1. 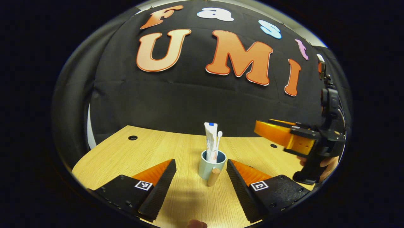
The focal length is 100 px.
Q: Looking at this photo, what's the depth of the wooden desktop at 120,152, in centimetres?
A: Approx. 30.1 centimetres.
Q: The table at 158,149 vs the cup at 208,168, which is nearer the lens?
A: The cup.
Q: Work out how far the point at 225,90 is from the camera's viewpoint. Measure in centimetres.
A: Approx. 49.3 centimetres.
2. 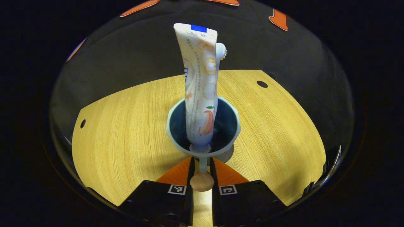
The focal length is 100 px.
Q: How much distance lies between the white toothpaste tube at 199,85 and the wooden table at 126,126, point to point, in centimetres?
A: Approx. 25.3 centimetres.
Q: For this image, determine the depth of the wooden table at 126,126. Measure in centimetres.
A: Approx. 22.1 centimetres.
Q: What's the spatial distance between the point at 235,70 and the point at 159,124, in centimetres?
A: Approx. 39.9 centimetres.
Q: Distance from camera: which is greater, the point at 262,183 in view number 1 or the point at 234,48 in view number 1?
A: The point at 234,48 in view number 1.
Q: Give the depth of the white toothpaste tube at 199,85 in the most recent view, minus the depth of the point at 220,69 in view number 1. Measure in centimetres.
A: -35.8 centimetres.
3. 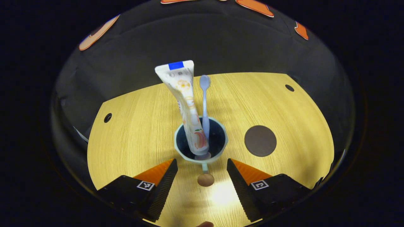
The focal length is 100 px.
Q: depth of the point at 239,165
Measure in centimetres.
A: Approx. 11.6 centimetres.
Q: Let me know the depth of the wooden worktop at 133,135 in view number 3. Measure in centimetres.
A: Approx. 24.9 centimetres.
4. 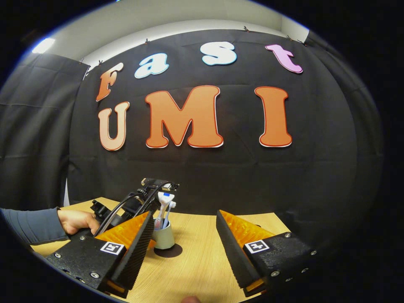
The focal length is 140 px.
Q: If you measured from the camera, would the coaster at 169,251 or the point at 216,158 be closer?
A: The coaster at 169,251.
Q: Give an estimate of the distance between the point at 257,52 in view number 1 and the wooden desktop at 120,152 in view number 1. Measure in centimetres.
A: Approx. 89.4 centimetres.
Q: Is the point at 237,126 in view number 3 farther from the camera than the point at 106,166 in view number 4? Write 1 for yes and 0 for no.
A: 0
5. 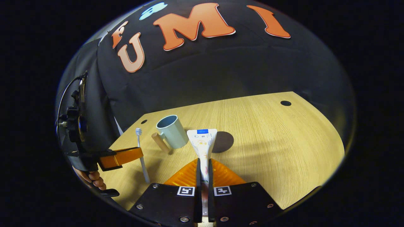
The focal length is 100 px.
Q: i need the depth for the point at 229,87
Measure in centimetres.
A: Approx. 46.2 centimetres.
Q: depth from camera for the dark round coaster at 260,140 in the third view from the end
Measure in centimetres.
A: Approx. 21.6 centimetres.
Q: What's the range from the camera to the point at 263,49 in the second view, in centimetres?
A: Approx. 28.8 centimetres.
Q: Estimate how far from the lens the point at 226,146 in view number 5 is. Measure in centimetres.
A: Approx. 24.9 centimetres.
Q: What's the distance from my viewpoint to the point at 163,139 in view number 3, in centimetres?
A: Approx. 24.3 centimetres.
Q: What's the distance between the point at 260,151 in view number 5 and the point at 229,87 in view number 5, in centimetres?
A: Approx. 36.8 centimetres.
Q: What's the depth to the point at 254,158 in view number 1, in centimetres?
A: Approx. 38.5 centimetres.
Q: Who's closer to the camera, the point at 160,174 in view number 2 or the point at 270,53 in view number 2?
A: The point at 160,174 in view number 2.
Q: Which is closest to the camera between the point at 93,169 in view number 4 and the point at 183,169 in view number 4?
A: The point at 183,169 in view number 4.
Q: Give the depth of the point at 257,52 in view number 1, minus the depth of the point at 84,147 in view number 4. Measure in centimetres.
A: -24.7 centimetres.
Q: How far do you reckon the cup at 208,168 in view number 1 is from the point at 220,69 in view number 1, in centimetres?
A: Approx. 47.1 centimetres.
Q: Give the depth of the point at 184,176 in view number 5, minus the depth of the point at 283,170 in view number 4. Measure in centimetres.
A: -39.9 centimetres.
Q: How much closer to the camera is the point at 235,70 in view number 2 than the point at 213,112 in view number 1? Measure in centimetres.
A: 14.7 centimetres.
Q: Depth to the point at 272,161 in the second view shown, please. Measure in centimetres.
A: Approx. 17.1 centimetres.
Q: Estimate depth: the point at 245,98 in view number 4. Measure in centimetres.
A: Approx. 49.5 centimetres.
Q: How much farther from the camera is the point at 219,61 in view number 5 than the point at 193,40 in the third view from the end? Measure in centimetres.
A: 15.3 centimetres.
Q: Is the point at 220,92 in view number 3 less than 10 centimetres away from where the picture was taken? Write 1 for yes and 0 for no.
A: 0
